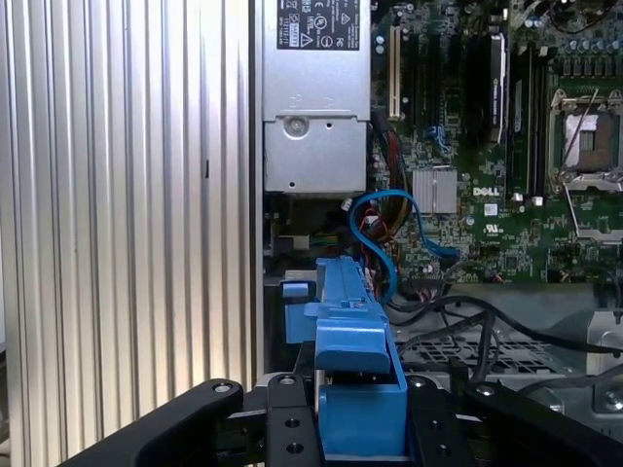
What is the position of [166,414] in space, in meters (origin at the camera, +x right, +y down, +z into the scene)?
(-0.034, 0.042, 0.090)

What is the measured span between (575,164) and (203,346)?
423 mm

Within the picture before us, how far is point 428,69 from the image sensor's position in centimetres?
37.4

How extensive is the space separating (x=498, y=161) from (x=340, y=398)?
35.7cm

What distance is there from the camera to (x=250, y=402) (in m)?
0.105

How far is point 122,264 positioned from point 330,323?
0.356 metres

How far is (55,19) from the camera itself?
389 millimetres

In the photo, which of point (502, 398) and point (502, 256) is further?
point (502, 256)

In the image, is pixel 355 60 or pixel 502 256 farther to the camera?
pixel 502 256

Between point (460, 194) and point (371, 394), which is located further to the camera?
point (460, 194)

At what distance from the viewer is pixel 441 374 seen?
0.314 meters

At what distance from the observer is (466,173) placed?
1.248 feet

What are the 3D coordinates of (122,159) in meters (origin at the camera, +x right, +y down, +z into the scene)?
(-0.195, -0.082, 0.397)

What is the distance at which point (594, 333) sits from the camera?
31.1 centimetres

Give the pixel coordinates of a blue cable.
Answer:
(419, 216)

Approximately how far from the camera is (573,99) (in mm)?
375

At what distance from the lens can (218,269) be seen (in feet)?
1.326

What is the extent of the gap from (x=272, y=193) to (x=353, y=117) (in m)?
0.069
